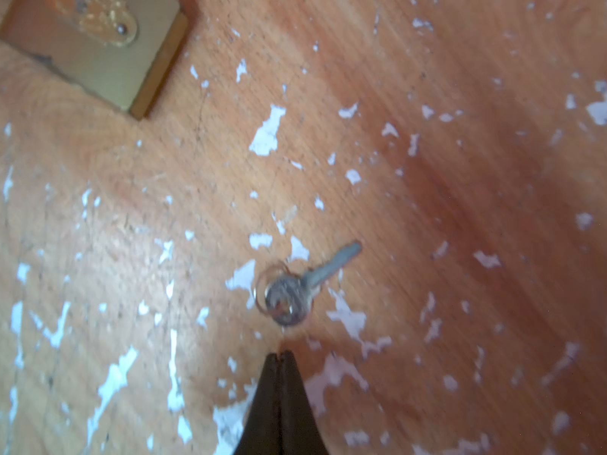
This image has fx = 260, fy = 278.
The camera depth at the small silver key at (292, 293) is 10.3 cm.
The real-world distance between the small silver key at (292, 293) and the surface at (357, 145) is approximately 6.1 cm.
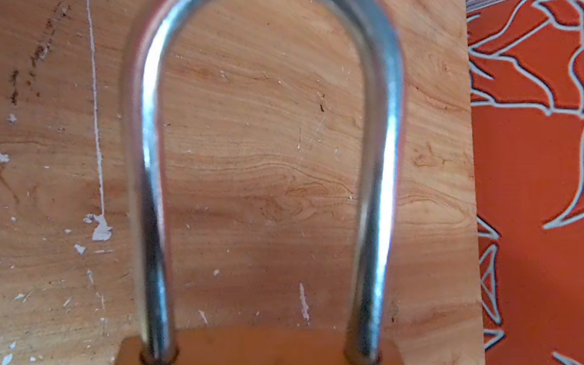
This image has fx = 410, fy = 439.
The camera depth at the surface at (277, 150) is 32.3 cm.
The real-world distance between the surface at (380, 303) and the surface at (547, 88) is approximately 68.9 cm.
